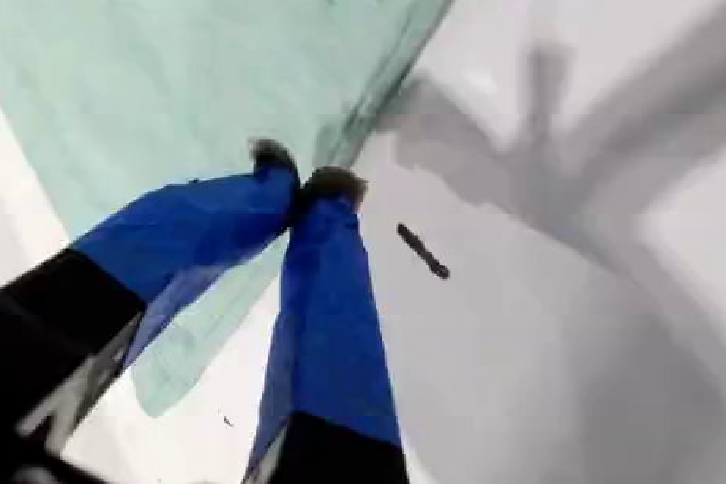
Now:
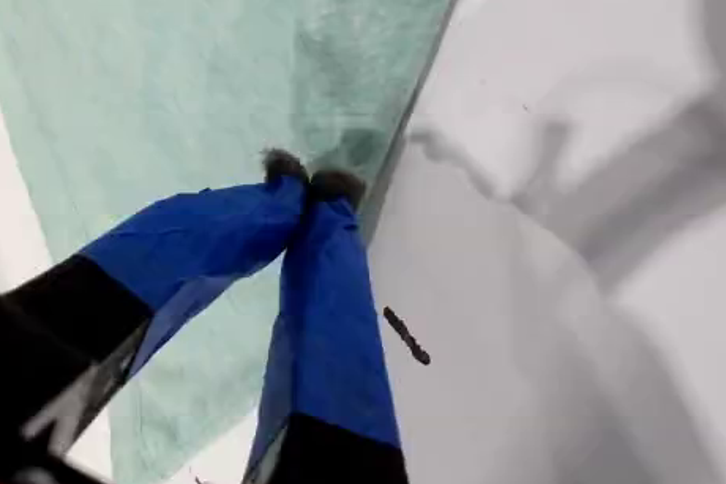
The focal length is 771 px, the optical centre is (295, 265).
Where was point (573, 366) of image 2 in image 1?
[600, 261]
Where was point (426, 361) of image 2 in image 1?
[445, 275]
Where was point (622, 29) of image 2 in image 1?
out of view
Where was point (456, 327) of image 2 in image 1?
[471, 234]
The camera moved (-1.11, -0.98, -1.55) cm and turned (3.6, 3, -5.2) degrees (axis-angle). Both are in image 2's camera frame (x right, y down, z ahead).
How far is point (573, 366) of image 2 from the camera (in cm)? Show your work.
Same point in image 1: (600, 261)
Lens distortion: small
Corrected for the turn = (600, 261) rotated by (-3.6, -3, 5.2) degrees = (552, 334)
Shift in y = 334 − 366 = -32 px
Pixels from centre = 334 − 265 = 69 px
Depth = (focal length × move down − pixels from centre × move ahead) / shift = (771 × (-0.98) − 69 × (-1.55)) / (-32) = (-755.58 − (-106.95)) / (-32) = -648.63 / (-32) = 20.3 cm
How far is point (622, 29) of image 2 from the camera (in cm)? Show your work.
Same point in image 1: out of view, so can't triangulate
Depth by eye ≈ 19.4 cm
